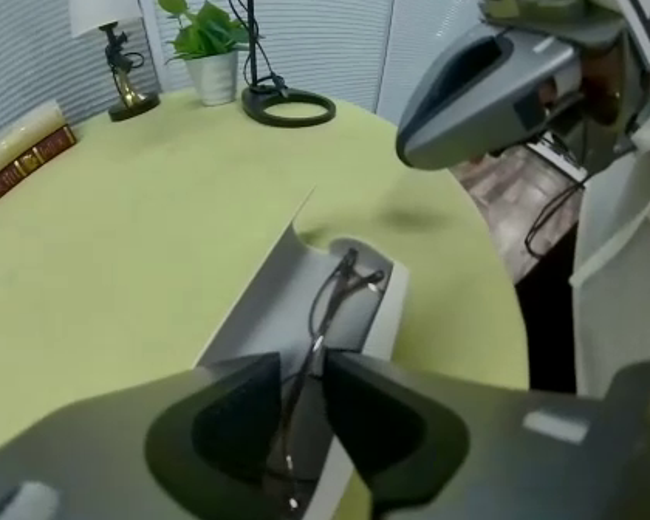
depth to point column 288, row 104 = 38.0 centimeters
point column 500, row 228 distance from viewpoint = 123.4 centimeters
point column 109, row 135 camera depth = 30.6 centimeters
